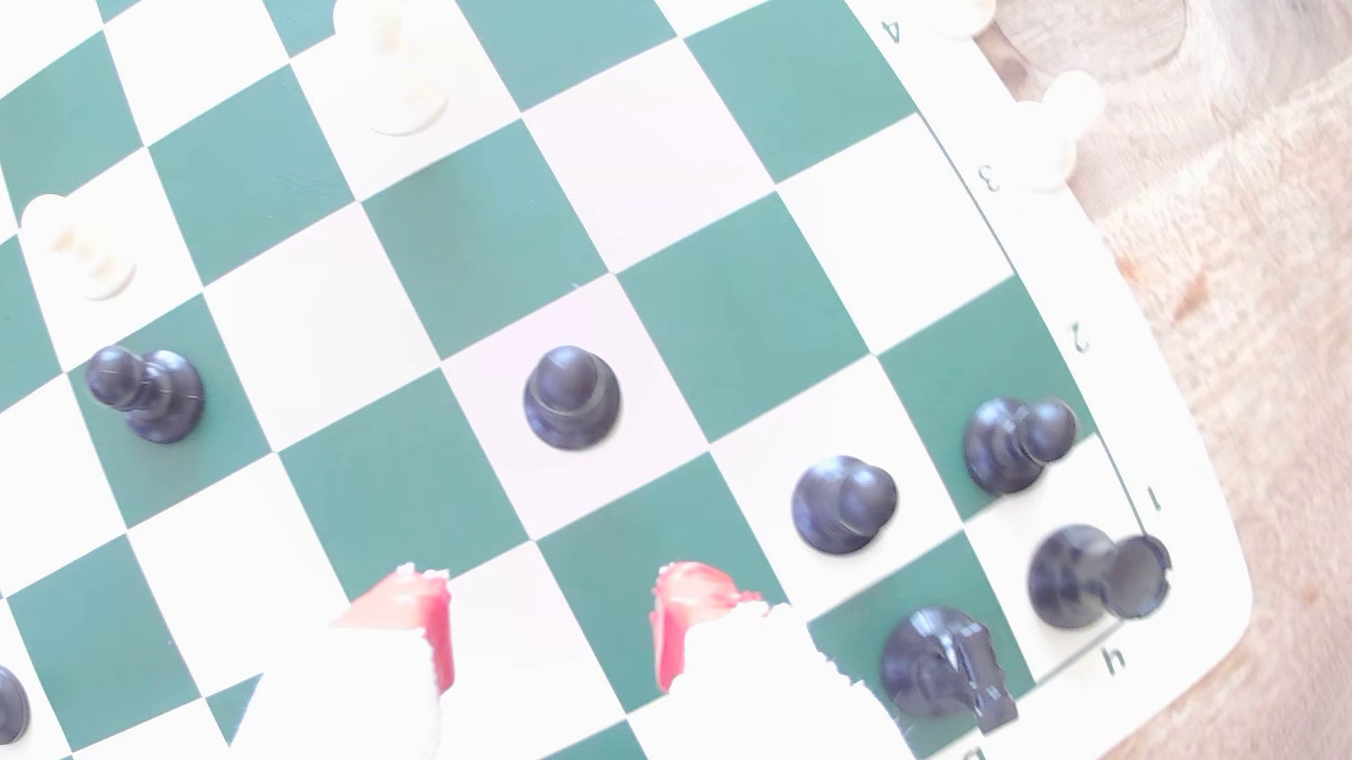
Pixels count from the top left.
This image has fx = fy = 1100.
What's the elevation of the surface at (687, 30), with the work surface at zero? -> around 0.0 in
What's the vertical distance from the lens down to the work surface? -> around 8.0 in
